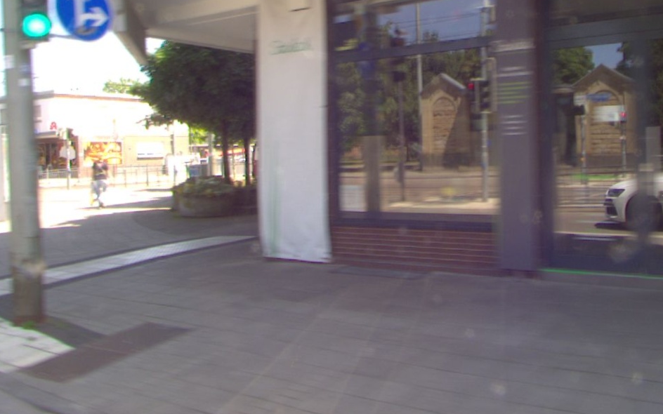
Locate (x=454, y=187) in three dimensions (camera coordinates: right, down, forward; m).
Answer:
(1.37, -0.22, 7.54)

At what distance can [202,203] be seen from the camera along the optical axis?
49.9 ft

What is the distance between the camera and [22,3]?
20.7 ft

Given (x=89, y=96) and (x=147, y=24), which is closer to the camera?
(x=147, y=24)

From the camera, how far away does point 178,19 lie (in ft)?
31.1

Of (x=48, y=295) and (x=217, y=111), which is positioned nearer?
(x=48, y=295)

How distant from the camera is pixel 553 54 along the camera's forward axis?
21.4 ft

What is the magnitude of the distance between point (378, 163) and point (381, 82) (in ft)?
4.92

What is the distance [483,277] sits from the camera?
7036 millimetres

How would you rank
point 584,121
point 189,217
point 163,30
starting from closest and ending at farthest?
point 163,30 < point 584,121 < point 189,217

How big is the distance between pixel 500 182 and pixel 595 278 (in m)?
1.25

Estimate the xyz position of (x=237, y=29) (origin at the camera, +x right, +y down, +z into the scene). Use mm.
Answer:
(-1384, -2531, 10217)

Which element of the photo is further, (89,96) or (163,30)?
(89,96)

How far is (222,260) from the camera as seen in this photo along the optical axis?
30.3 feet

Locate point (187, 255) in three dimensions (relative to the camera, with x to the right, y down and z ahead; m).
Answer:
(-1.97, 0.64, 9.74)

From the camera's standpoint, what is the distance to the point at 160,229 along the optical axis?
1329 centimetres

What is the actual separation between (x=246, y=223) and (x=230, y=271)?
17.3ft

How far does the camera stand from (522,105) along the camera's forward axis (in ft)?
21.5

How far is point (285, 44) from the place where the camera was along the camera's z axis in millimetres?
8311

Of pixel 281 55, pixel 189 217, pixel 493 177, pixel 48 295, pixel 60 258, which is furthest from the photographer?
pixel 189 217

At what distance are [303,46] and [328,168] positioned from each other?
1.42 metres

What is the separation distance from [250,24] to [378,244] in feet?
12.6

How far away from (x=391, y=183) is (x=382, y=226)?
67 cm
